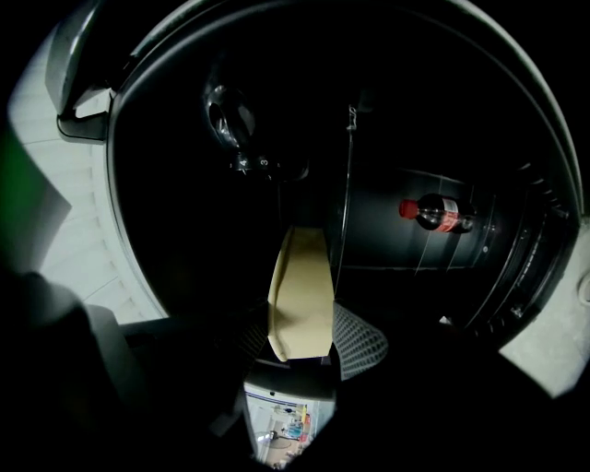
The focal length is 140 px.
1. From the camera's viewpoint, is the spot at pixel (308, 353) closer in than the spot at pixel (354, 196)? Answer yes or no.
Yes
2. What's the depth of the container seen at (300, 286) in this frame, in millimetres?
105 mm
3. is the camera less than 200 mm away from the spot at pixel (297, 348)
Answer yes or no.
Yes
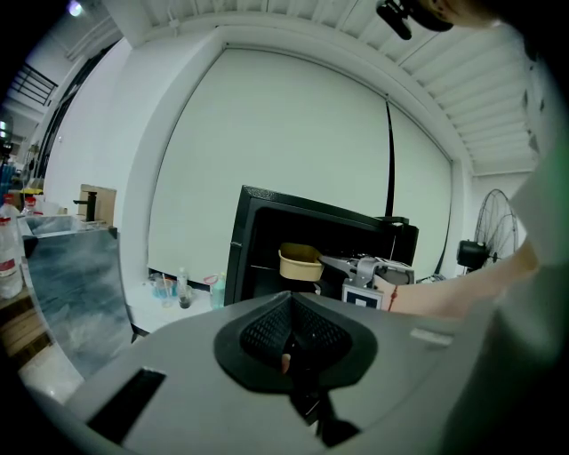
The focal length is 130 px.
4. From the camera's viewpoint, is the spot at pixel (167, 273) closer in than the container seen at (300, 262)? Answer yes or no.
No
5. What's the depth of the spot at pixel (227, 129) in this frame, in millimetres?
734 mm
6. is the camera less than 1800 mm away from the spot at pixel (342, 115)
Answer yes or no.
Yes
